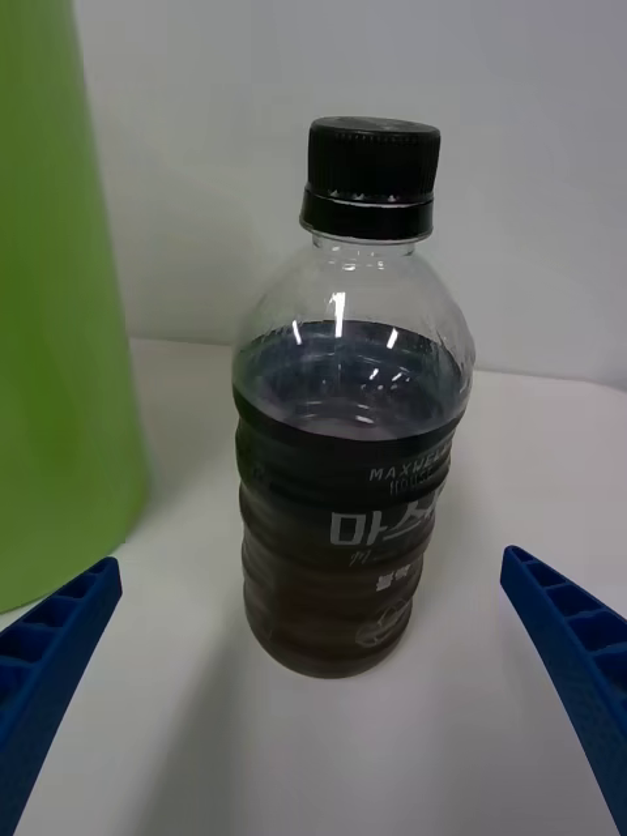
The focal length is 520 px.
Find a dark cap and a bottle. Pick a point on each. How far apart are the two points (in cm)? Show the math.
Dark cap: at (372, 178), depth ≈ 11.1 cm
Bottle: at (350, 459), depth ≈ 13.1 cm
Difference across the image ≈ 6.3 cm
Depth difference = 13.1 − 11.1 = 2.0 cm
Total distance = √(difference across the image² + depth difference²) = √(6.3² + 2.0²) = 6.6 cm
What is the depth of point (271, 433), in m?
0.14
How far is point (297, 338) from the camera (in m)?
0.14
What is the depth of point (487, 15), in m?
0.28
